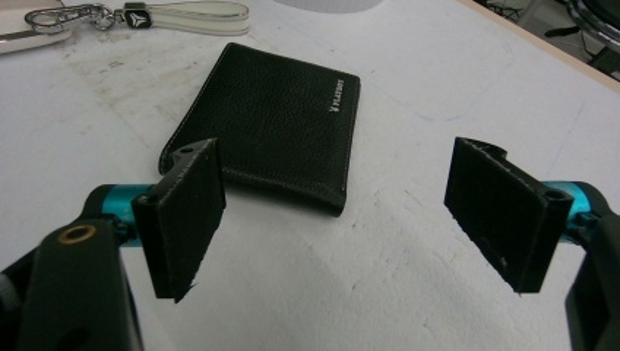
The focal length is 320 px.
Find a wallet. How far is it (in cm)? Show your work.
Pixel: (274, 122)
Edges: (191, 106), (351, 144)
Apparent size = sqrt((351 - 191)^2 + (144 - 106)^2) = 164 px
Real size ≈ 9.4 cm
Distance from the camera = focal length * real size / apparent size = 320 * 9.4 / 164 = 18.3 cm
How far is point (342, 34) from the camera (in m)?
0.275
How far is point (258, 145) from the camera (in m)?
0.173
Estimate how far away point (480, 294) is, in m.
0.161
